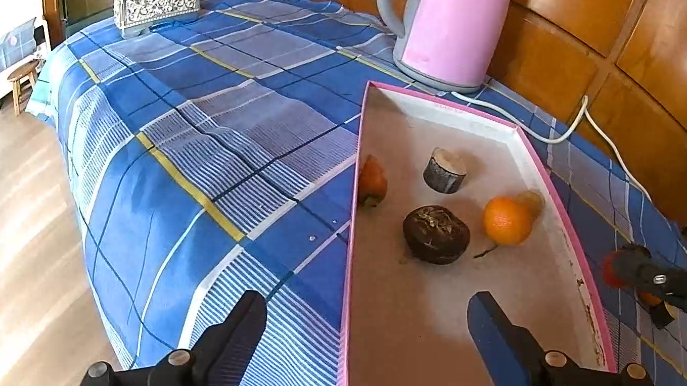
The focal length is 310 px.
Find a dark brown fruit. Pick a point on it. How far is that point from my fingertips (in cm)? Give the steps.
Where the fingertips would meet: pixel (365, 290), depth ≈ 13.1 cm
Dark brown fruit: pixel (437, 236), depth ≈ 18.9 cm
Forward = object depth - fingertip depth = 18.9 - 13.1 = 5.8 cm
Right of the fingertips ≈ 4.5 cm
Down from the fingertips ≈ -1.8 cm
Distance = √(forward² + right² + down²) = √(5.8² + 4.5² + (-1.8)²) = 7.6 cm
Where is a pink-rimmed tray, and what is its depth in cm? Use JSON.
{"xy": [412, 366], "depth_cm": 15.4}
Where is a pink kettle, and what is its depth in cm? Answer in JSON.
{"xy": [448, 29], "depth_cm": 34.4}
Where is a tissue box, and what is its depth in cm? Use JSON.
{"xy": [142, 4], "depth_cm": 34.5}
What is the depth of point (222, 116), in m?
0.261
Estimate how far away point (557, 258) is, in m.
0.230
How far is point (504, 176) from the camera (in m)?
0.293
